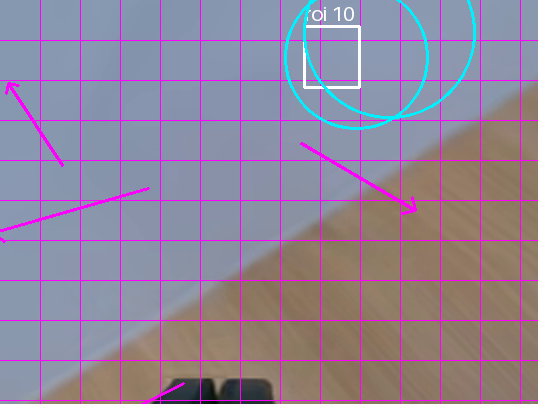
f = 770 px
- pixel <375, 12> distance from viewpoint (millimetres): 416
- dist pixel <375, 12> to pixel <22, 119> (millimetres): 192
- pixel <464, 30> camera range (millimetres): 458
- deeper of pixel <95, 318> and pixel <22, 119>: pixel <95, 318>
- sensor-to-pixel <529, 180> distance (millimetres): 464
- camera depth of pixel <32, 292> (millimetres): 406
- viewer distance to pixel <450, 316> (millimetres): 415
